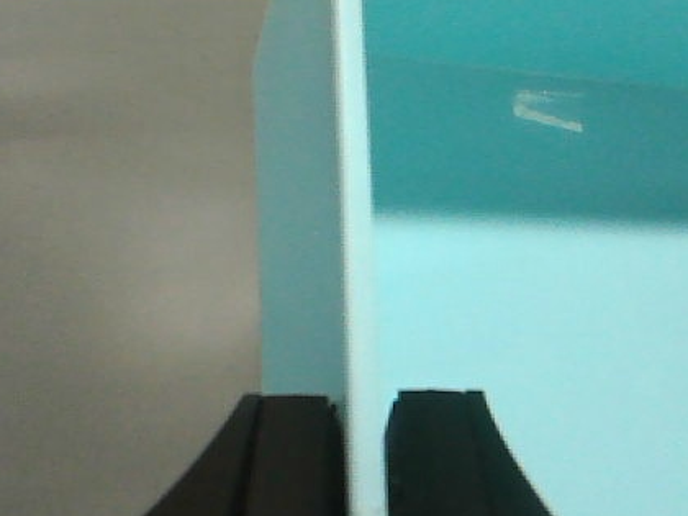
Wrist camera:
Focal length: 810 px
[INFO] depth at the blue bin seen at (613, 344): 25.5cm.
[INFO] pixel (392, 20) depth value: 29.1cm.
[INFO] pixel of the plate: Plate not visible.
